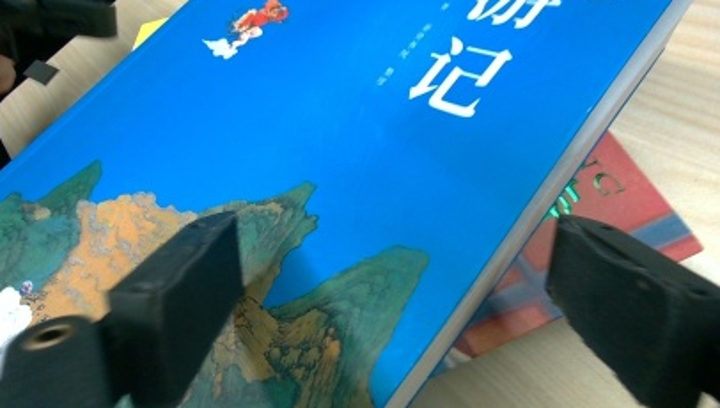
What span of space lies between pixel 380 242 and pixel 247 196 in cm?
4.2

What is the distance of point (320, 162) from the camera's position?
4.72 inches

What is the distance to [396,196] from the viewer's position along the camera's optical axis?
10.6 cm

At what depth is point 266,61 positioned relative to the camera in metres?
0.15

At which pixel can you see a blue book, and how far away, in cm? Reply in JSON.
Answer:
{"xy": [359, 128], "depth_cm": 12.2}

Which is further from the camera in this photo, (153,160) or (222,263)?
(153,160)

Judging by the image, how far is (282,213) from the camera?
0.366 ft

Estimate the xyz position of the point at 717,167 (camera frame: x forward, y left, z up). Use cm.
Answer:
(17.0, -15.9, 1.6)

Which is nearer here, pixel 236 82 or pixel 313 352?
pixel 313 352

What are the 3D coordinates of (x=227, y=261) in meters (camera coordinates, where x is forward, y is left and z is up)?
(0.081, 0.028, -0.012)

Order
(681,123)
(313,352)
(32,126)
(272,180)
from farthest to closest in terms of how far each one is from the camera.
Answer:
(32,126) > (681,123) > (272,180) > (313,352)

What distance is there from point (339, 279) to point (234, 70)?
103mm

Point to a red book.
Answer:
(607,208)

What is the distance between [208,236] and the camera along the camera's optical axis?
76 millimetres

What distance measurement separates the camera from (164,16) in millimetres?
358

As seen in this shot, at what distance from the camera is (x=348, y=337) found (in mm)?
92

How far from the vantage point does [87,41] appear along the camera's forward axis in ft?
1.23

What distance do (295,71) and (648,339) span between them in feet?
0.43

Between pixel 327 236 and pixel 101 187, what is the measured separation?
3.29 inches
